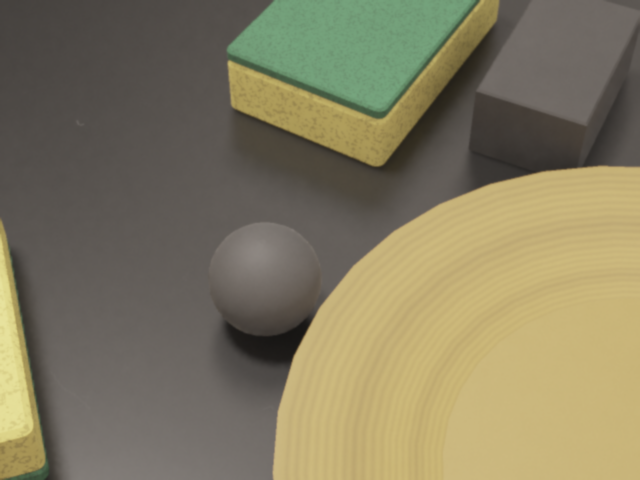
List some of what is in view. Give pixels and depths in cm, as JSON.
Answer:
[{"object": "ball", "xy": [264, 279], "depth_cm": 38.5}]

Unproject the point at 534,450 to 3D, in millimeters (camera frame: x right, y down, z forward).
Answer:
(70, 69, 378)

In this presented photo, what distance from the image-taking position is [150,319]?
16.49 inches

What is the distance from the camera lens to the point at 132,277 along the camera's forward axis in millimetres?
432

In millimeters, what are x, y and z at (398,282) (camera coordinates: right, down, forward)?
(28, 15, 411)

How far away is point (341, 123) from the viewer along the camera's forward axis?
18.11 inches

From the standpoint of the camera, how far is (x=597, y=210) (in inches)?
17.11

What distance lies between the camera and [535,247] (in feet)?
1.397

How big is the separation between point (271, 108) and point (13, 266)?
123 millimetres

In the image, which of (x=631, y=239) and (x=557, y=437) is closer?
(x=557, y=437)

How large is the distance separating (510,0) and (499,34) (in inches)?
1.03

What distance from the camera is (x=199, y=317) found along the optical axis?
1.376 ft

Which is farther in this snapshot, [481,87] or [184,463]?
[481,87]

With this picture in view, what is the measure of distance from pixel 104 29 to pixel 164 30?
0.091 ft

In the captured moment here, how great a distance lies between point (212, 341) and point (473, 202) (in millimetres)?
111

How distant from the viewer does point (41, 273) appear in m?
0.433

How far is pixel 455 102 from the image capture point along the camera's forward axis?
49.5 centimetres

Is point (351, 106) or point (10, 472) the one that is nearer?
point (10, 472)
